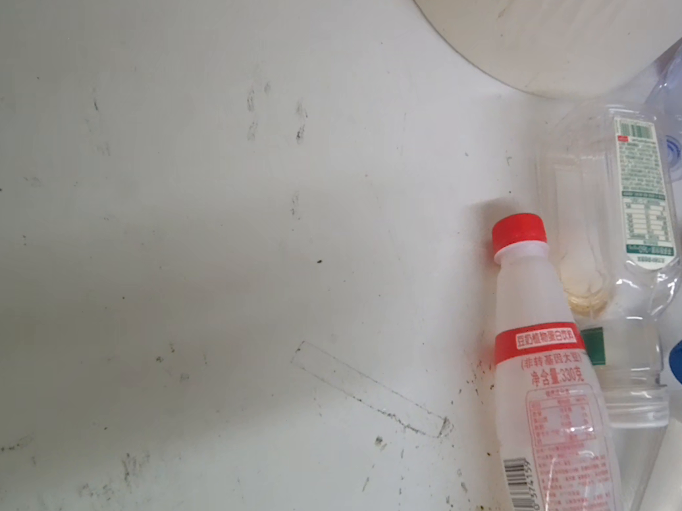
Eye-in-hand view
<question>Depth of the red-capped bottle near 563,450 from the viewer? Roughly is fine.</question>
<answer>Looks like 17 centimetres.</answer>
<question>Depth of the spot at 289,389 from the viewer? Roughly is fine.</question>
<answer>Looks like 22 centimetres.</answer>
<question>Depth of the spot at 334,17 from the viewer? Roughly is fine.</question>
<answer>Looks like 28 centimetres.</answer>
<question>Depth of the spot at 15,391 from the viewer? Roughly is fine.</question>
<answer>Looks like 21 centimetres.</answer>
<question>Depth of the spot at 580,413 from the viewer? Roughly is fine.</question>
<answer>Looks like 17 centimetres.</answer>
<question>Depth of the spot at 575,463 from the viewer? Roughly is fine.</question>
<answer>Looks like 17 centimetres.</answer>
